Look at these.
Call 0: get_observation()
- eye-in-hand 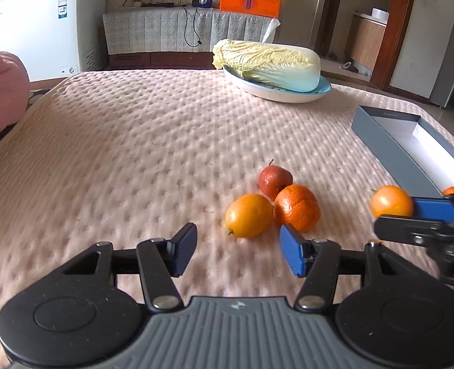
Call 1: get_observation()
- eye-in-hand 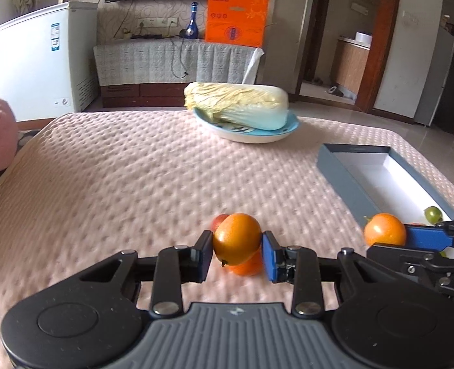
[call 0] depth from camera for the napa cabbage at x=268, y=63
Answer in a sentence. The napa cabbage at x=268, y=63 is at a depth of 37.6 cm.
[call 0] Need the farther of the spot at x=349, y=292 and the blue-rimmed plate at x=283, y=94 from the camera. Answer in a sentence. Of the spot at x=349, y=292 and the blue-rimmed plate at x=283, y=94, the camera is farther from the blue-rimmed plate at x=283, y=94.
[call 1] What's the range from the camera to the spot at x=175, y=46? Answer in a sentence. The spot at x=175, y=46 appears at a camera distance of 142.6 cm.
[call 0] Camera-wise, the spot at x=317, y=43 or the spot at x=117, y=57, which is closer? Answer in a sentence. The spot at x=317, y=43 and the spot at x=117, y=57 differ in depth, and the closer of them is the spot at x=117, y=57.
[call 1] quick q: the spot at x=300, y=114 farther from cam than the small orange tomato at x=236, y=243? Yes
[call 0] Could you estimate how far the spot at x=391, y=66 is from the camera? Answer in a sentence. The spot at x=391, y=66 sits 197.5 cm from the camera.
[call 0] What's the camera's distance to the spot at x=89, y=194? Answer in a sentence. The estimated depth of the spot at x=89, y=194 from the camera is 20.4 cm.
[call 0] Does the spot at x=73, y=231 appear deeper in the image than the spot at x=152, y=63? No
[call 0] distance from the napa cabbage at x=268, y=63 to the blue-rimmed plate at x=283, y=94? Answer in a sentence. The real-world distance between the napa cabbage at x=268, y=63 and the blue-rimmed plate at x=283, y=94 is approximately 7.2 cm.
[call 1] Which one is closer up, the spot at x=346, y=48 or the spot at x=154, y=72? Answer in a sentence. Looking at the spot at x=346, y=48 and the spot at x=154, y=72, what sits nearer the lens is the spot at x=154, y=72.
